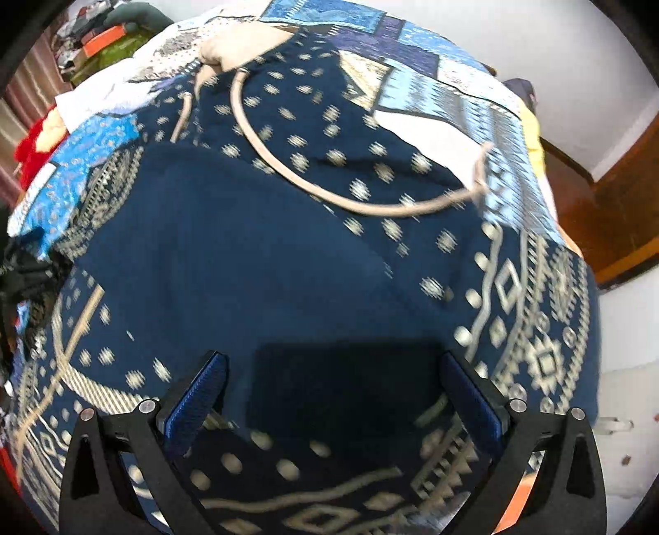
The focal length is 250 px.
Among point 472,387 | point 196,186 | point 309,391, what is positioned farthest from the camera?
point 196,186

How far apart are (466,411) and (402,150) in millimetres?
148

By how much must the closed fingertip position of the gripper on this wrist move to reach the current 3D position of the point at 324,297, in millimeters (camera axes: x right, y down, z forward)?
(-5, -26, -1)

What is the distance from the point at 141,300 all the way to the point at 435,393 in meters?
0.173

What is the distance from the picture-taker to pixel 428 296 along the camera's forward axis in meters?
0.130

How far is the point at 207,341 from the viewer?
116mm

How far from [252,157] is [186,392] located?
149 mm

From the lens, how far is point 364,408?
0.102m

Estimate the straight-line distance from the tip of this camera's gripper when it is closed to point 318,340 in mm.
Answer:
15

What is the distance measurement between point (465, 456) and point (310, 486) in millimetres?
73

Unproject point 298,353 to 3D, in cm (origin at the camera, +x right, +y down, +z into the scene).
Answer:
(-1.6, 3.6, 11.5)

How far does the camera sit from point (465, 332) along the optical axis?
109 mm

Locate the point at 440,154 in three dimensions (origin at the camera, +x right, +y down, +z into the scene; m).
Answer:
(0.077, -0.087, 0.153)

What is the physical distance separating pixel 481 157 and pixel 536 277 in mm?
98

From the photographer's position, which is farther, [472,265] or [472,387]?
[472,265]

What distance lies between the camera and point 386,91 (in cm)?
17.9

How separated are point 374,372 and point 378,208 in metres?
0.093

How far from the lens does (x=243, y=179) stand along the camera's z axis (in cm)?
15.3

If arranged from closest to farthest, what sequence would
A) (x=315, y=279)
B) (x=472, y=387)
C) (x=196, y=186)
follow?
1. (x=472, y=387)
2. (x=315, y=279)
3. (x=196, y=186)

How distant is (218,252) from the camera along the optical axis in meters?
0.135

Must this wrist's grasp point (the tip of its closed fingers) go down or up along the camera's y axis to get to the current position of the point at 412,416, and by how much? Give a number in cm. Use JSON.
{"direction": "down", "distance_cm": 2.6}

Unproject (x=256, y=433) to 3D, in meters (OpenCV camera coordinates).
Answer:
(-0.034, 0.071, 0.096)

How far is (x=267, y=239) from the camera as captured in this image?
0.138m

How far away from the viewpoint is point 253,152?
0.155 meters

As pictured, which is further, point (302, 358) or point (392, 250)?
point (392, 250)

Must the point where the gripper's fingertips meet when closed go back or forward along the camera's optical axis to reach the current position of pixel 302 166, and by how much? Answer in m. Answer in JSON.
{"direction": "forward", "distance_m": 0.024}

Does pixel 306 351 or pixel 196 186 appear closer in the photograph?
pixel 306 351
